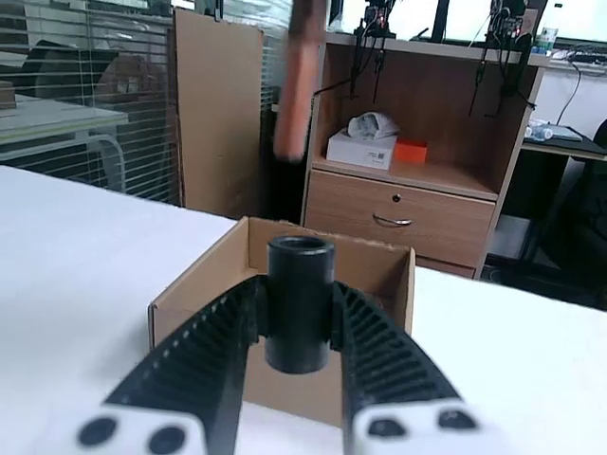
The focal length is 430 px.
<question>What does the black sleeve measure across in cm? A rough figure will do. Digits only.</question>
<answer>2</answer>
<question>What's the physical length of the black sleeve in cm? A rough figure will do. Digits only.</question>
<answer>4</answer>
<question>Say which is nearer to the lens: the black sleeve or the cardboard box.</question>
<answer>black sleeve</answer>
